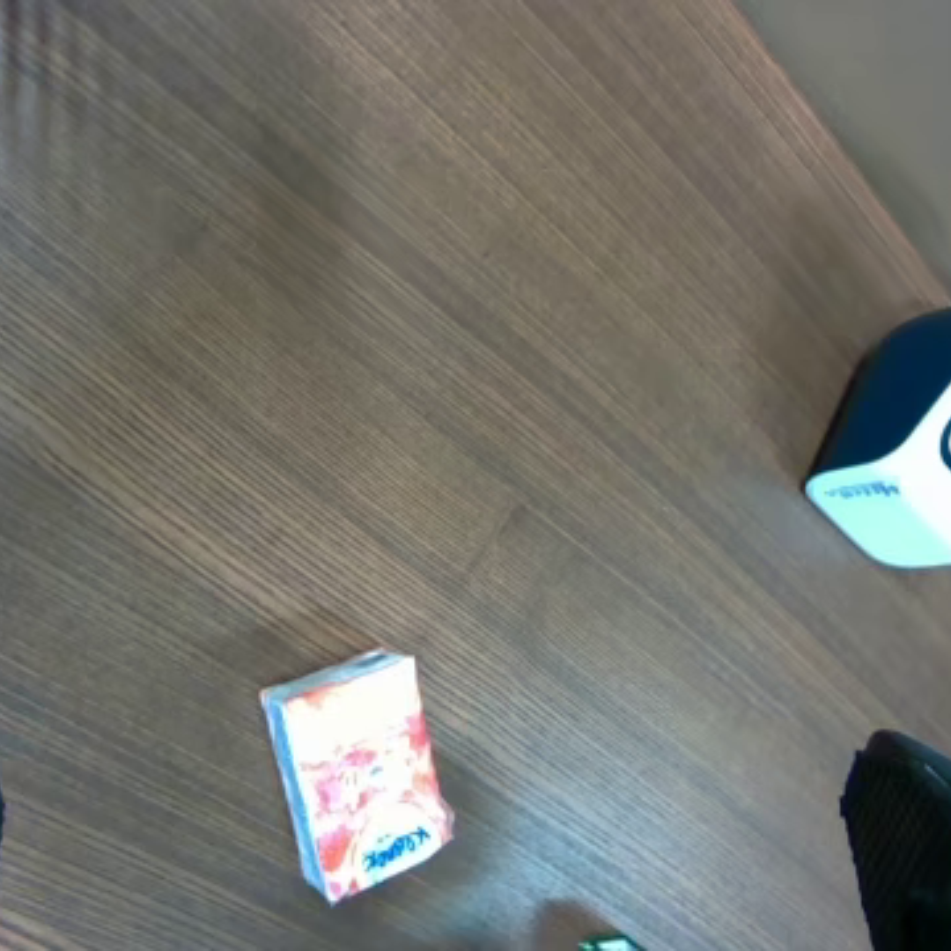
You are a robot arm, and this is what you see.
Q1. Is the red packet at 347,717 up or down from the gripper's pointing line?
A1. down

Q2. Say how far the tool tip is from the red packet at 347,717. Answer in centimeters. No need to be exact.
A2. 21 centimeters

